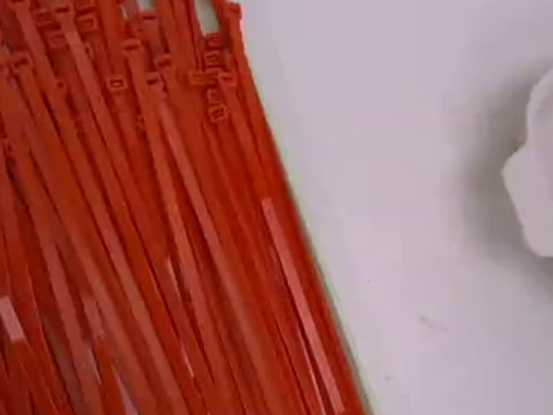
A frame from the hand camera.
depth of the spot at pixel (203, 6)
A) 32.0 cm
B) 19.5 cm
A
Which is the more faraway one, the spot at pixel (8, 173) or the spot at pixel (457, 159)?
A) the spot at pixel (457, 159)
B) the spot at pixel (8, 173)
A
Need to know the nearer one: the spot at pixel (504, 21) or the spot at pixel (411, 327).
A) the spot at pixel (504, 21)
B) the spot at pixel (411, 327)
B
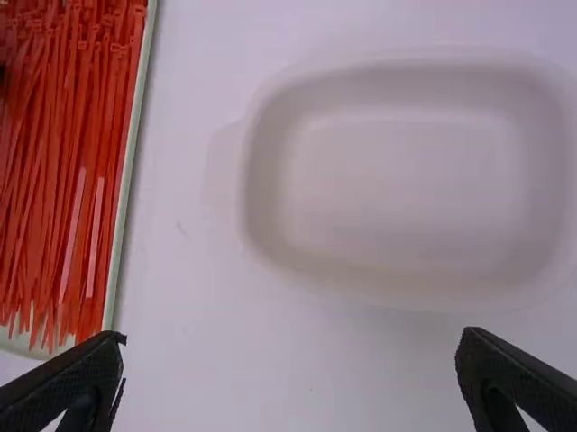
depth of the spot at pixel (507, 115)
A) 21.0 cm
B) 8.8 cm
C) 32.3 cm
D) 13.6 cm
A
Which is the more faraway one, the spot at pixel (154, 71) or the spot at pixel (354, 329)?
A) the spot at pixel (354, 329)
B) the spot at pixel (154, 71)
B
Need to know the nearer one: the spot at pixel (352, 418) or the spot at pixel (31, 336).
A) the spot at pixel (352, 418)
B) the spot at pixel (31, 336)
A
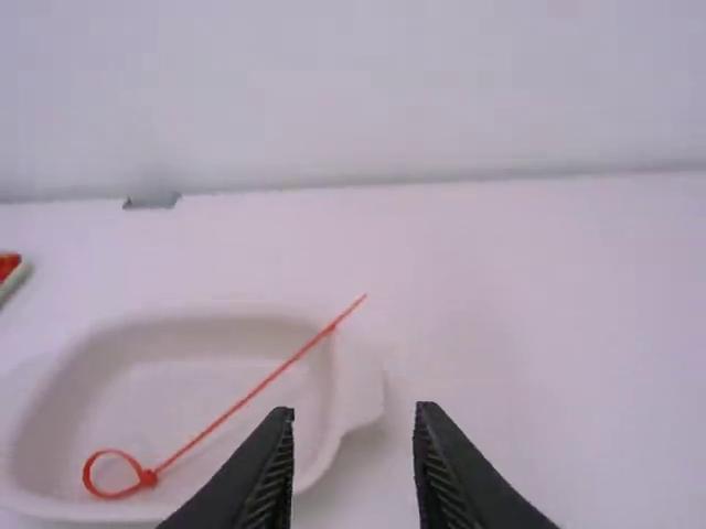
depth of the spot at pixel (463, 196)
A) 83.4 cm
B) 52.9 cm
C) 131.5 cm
B
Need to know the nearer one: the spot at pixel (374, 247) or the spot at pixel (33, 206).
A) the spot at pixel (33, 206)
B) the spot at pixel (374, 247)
B
